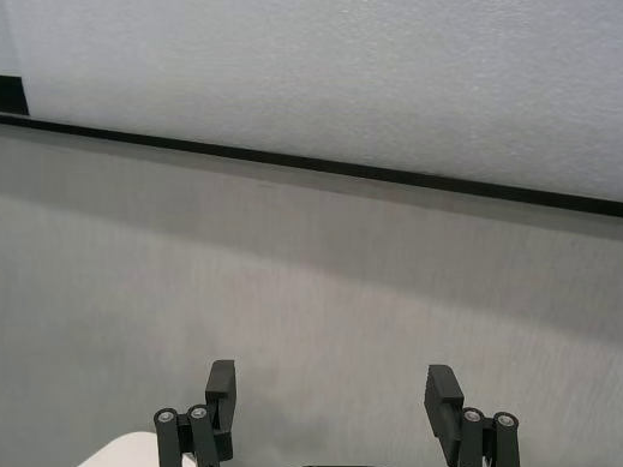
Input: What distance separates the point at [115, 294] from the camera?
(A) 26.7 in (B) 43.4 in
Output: (A)
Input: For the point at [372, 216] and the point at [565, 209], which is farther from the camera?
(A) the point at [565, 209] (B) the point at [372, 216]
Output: (B)
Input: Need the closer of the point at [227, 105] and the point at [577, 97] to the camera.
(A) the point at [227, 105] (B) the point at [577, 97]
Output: (B)
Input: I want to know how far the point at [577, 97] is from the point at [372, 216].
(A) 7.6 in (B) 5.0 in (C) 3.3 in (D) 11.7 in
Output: (A)
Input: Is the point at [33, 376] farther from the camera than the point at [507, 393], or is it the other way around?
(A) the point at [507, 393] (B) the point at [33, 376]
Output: (B)
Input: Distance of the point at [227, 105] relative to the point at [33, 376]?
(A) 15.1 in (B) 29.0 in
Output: (B)
